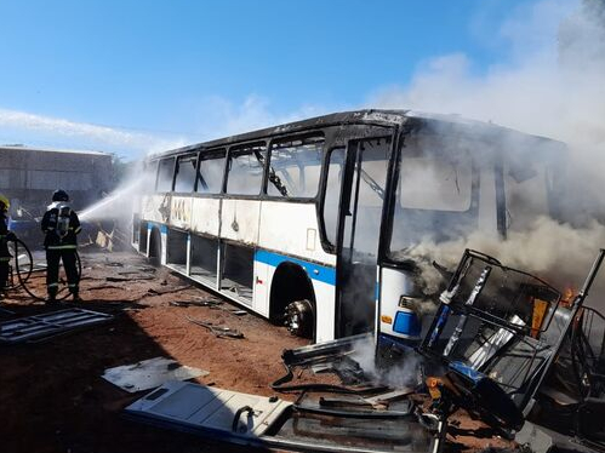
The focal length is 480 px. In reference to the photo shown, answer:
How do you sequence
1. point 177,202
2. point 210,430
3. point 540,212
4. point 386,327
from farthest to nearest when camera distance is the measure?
point 177,202 → point 540,212 → point 386,327 → point 210,430

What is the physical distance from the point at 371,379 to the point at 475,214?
2.25 meters

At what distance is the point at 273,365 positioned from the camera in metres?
5.76

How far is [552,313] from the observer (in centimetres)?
426

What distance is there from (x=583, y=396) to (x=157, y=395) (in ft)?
12.3

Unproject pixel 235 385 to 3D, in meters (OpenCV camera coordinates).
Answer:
(-0.70, 1.65, 5.01)

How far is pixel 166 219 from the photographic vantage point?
11518mm

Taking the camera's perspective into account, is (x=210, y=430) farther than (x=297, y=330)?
No

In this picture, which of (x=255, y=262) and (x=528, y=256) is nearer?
(x=528, y=256)

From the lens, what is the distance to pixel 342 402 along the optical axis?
14.8 feet

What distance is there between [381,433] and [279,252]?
10.6 feet

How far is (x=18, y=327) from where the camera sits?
6.37 m

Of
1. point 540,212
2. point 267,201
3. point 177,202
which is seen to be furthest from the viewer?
point 177,202

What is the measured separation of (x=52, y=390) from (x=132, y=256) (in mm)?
12444

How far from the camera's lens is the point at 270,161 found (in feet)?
23.8

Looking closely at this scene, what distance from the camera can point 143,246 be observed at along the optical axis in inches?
555

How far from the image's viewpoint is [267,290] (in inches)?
281

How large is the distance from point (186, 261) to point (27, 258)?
22.6ft

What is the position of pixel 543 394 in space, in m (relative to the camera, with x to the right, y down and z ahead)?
(2.07, 1.44, 4.31)

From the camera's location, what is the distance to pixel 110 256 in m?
16.3

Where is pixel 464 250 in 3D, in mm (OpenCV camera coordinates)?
(1563, 224, 4748)

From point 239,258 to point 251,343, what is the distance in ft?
12.5
